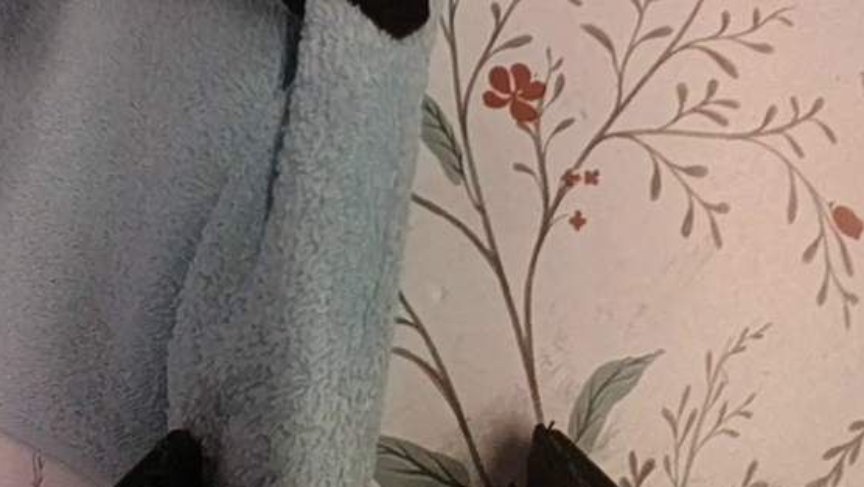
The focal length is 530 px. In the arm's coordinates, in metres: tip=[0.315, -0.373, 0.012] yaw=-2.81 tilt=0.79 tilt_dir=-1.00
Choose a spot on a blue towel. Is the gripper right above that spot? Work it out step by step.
Blue towel: at (139, 237)
Spot straight below the gripper: (365, 459)
Error right in the picture ≈ -0.059 m
Error up in the picture ≈ 0.049 m
Picture right, in the arm's axes = (cos(yaw), sin(yaw)) = (cos(-2.81), sin(-2.81)) = (-0.946, -0.326)
Picture up, in the arm's axes = (-sin(yaw), cos(yaw)) = (0.326, -0.946)
Move = error right · picture right + error up · picture up = -0.059 · (-0.946, -0.326) + 0.049 · (0.326, -0.946) = (0.072, -0.027) m
Goal = tip + move = (0.315, -0.373) + (0.072, -0.027) = (0.387, -0.400) m
Length of the move = √(0.072² + (-0.027)²) = 0.077 m
Lined up (within 0.02 m)? 0.077 ≥ 0.02, so no
